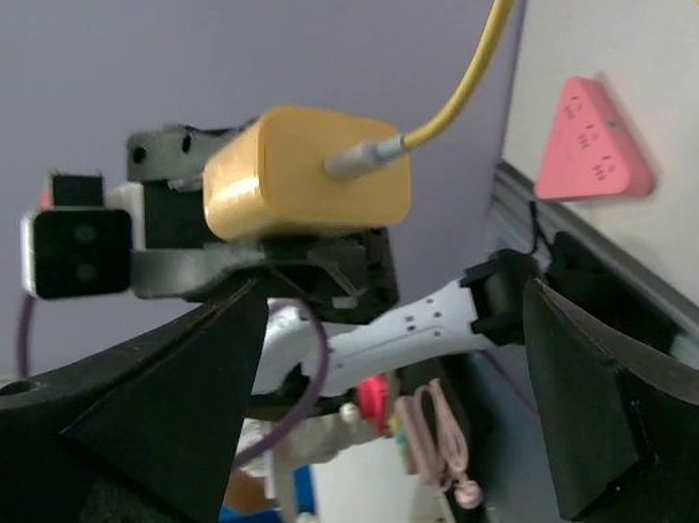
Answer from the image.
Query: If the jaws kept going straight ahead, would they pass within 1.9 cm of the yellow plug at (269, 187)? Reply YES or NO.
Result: NO
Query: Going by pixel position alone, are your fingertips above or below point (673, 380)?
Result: above
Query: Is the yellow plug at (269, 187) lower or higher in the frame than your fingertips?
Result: higher
